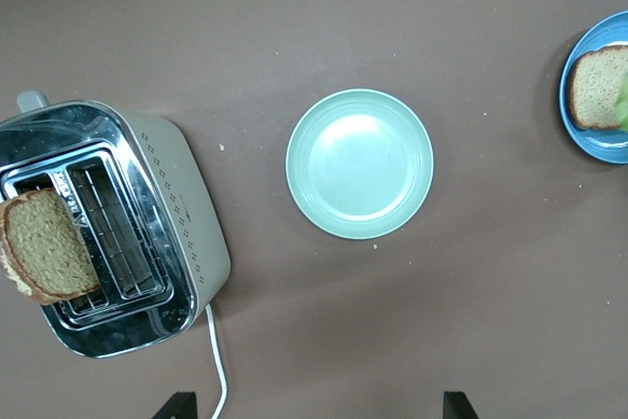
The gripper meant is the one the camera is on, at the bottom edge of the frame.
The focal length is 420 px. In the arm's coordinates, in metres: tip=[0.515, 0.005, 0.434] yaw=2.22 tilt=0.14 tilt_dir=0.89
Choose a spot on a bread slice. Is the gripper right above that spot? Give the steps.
Bread slice: pixel (44, 254)
Going straight down, the gripper lands at: (329, 218)
Offset right in the image ≈ -0.262 m
Offset up in the image ≈ 0.008 m, ignoring height (the point only appears below the landing spot because of the viewpoint)
Image right, in the arm's axes = (cos(yaw), sin(yaw)) = (cos(2.22), sin(2.22)) = (-0.605, 0.797)
Image up, in the arm's axes = (-sin(yaw), cos(yaw)) = (-0.797, -0.605)
Move = offset right · image right + offset up · image up = -0.262 · (-0.605, 0.797) + 0.008 · (-0.797, -0.605) = (0.152, -0.214) m
Target = tip + move = (0.515, 0.005) + (0.152, -0.214) = (0.667, -0.209) m
Distance to move = √(0.152² + (-0.214)²) = 0.262 m
Lined up (within 0.02 m)? 0.262 ≥ 0.02, so no
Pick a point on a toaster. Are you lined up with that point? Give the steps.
Toaster: pixel (121, 165)
Going straight down, the gripper lands at: (329, 218)
Offset right in the image ≈ -0.193 m
Offset up in the image ≈ 0.086 m
Image right, in the arm's axes = (cos(yaw), sin(yaw)) = (cos(2.22), sin(2.22)) = (-0.605, 0.797)
Image up, in the arm's axes = (-sin(yaw), cos(yaw)) = (-0.797, -0.605)
Move = offset right · image right + offset up · image up = -0.193 · (-0.605, 0.797) + 0.086 · (-0.797, -0.605) = (0.048, -0.206) m
Target = tip + move = (0.515, 0.005) + (0.048, -0.206) = (0.563, -0.201) m
Distance to move = √(0.048² + (-0.206)²) = 0.212 m
Lined up (within 0.02 m)? 0.212 ≥ 0.02, so no
